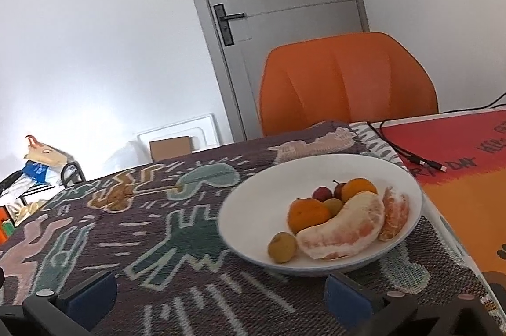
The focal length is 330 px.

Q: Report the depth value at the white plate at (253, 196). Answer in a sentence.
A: That's 36.7 centimetres.
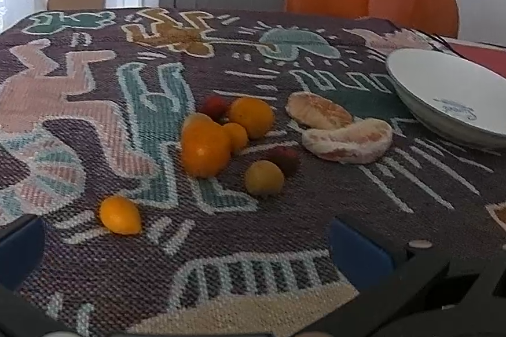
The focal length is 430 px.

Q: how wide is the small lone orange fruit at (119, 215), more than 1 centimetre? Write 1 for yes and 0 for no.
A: 1
